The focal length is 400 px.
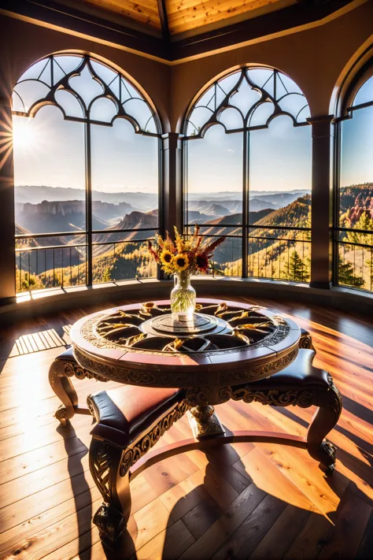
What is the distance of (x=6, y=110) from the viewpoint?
442cm

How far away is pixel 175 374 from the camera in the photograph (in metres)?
1.72

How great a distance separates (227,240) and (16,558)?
17.3ft

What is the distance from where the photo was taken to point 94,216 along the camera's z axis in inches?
226

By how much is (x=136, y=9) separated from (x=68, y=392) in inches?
197

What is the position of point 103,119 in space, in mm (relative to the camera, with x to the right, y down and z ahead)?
(-1117, -2159, 5418)

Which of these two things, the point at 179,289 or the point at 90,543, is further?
the point at 179,289

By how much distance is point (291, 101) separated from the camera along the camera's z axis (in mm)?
5379

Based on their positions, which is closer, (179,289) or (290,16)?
(179,289)

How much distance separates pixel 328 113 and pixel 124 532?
5.01 m

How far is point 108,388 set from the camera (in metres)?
2.87

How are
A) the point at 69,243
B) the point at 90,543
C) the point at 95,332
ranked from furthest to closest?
the point at 69,243 > the point at 95,332 > the point at 90,543

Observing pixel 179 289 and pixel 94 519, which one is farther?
pixel 179 289

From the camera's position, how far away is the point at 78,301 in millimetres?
5164

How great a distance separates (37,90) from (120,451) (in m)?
4.69

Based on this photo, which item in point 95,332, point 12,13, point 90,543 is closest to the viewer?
point 90,543

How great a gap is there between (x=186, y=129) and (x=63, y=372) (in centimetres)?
474

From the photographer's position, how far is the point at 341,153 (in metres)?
5.24

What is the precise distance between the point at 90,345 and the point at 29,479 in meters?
0.67

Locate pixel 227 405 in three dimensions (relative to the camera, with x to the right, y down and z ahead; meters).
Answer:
(0.26, 0.82, 2.62)

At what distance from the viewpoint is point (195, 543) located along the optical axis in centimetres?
149

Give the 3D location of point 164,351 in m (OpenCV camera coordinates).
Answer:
(-0.10, 0.33, 1.88)

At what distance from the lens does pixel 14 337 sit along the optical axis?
395 cm
